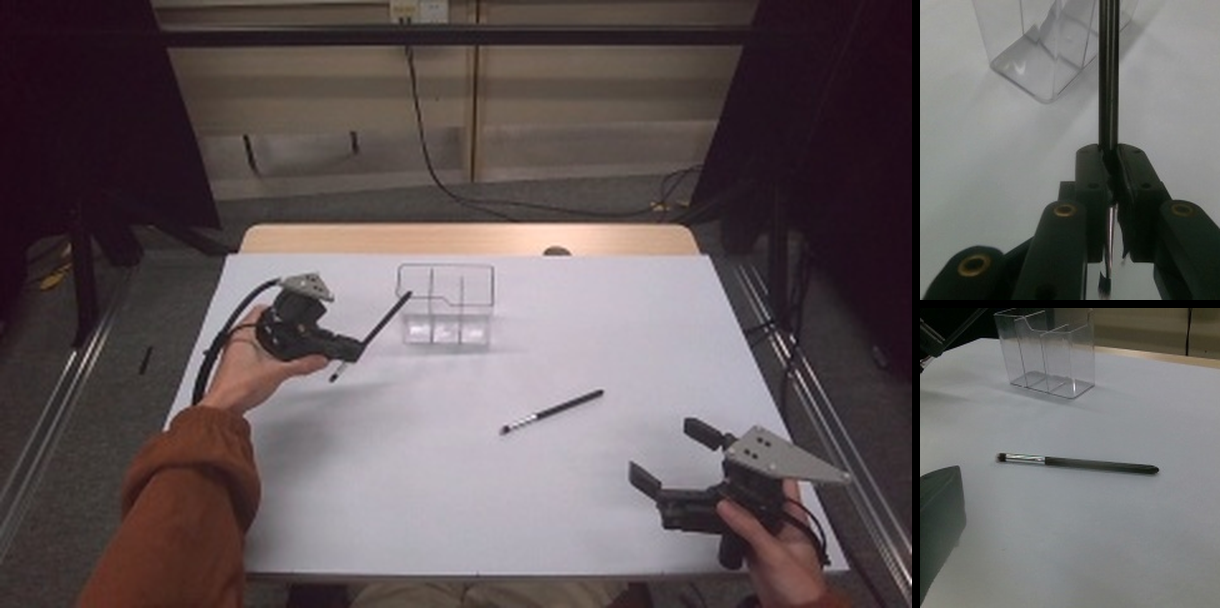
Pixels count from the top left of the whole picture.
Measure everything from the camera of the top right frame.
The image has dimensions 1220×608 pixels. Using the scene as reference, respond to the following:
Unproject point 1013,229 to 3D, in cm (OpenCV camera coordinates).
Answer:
(-3.3, 4.6, 15.8)

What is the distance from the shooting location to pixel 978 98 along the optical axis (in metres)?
0.194

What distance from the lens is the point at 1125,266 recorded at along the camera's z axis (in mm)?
152

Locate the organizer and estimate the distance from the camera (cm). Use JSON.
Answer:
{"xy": [1049, 50], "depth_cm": 15.4}

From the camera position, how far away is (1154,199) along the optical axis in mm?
75

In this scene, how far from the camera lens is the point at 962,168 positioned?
0.171m

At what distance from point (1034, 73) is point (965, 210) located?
3.68 inches

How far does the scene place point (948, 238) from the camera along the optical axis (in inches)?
6.03

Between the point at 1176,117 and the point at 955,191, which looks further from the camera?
the point at 1176,117

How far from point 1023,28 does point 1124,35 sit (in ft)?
0.389

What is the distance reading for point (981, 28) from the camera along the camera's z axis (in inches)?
6.78

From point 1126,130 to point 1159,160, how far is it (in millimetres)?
31

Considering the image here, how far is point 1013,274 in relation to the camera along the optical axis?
6.2 cm

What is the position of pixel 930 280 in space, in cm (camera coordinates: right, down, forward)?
(-7.2, 6.8, 14.4)

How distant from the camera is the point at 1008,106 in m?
0.193

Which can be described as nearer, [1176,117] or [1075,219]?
[1075,219]

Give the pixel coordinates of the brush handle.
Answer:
(1108, 75)

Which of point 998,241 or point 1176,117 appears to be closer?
point 998,241

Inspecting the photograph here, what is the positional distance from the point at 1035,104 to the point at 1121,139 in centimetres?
6.6
